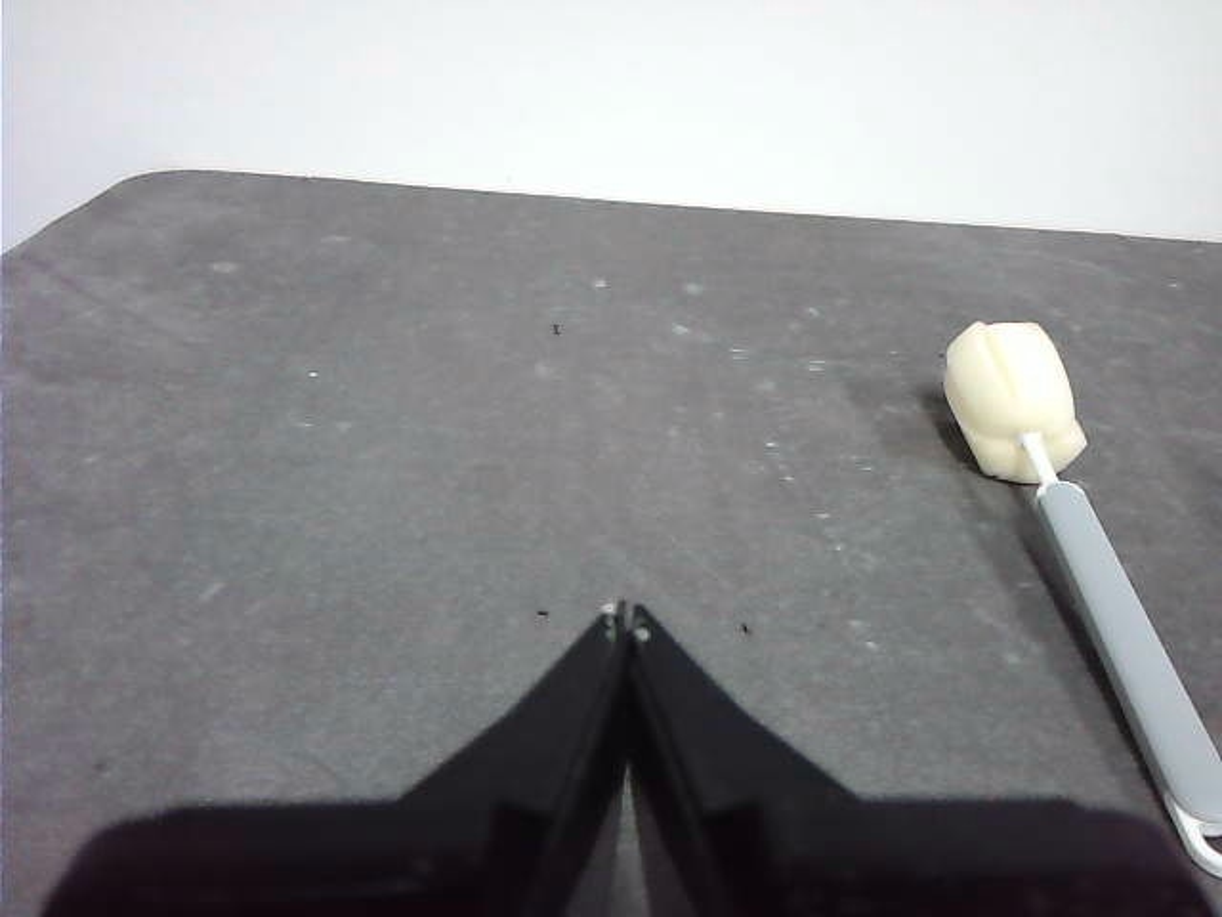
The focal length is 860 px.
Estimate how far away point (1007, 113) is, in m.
0.719
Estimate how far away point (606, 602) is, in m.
0.316
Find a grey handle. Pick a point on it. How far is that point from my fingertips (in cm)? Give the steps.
Where the fingertips would meet: at (632, 668), depth ≈ 12.3 cm
Grey handle: at (1180, 755), depth ≈ 26.3 cm
Ahead = object depth − fingertip depth = 26.3 − 12.3 = 14.0 cm
Right of the fingertips ≈ 16.7 cm
Down from the fingertips ≈ 6.0 cm
Straight-line distance = √(ahead² + right² + down²) = √(14.0² + 16.7² + 6.0²) = 22.6 cm
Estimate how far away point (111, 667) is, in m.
0.270
